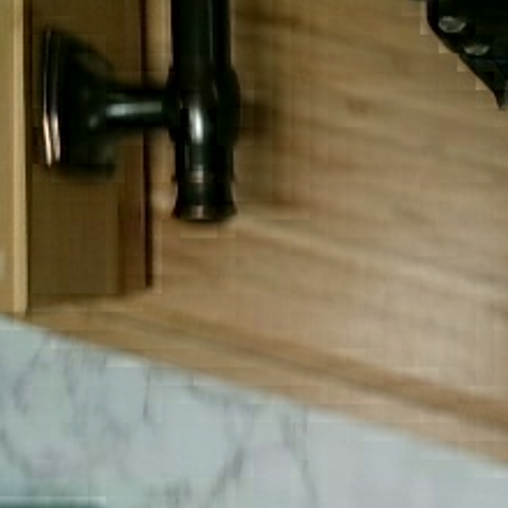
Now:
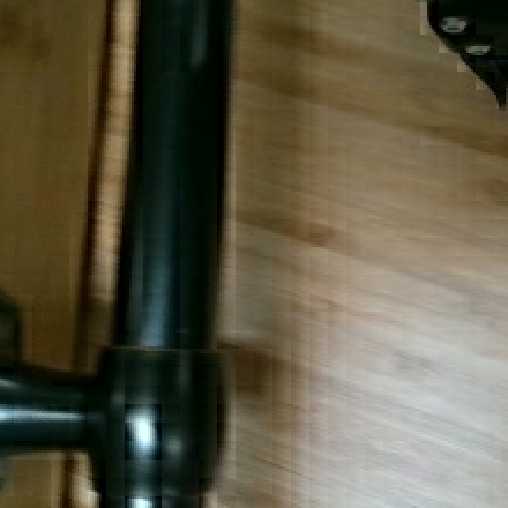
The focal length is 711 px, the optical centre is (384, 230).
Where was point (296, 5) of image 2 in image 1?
out of view
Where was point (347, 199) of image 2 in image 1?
[308, 4]
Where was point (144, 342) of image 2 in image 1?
[192, 69]
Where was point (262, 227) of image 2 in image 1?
[254, 28]
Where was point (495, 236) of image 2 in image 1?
[406, 21]
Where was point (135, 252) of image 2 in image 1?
[181, 21]
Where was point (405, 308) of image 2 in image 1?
[350, 73]
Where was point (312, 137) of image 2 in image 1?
out of view
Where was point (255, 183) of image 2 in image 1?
out of view
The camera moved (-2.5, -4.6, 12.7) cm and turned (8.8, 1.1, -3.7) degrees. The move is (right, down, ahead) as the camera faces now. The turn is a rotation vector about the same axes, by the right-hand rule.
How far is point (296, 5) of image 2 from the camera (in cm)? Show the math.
Same point in image 1: out of view, so can't triangulate
Depth ≈ 23.2 cm
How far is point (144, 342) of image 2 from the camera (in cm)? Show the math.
Same point in image 1: (192, 69)
Lens distortion: small
Without the rotation = (192, 69) rotated by (-8.8, -1.1, 3.7) degrees = (189, 168)
Parallax in y = 168 - 342 = -174 px
Pixels from centre = 168 - 230 = -62 px
Depth = (focal length * move down - pixels from centre * move ahead) / parallax = (711 * (-4.6) - (-62) * 12.7) / (-174) = (-3270.6 - (-787.4)) / (-174) = -2483.2 / (-174) = 14.3 cm
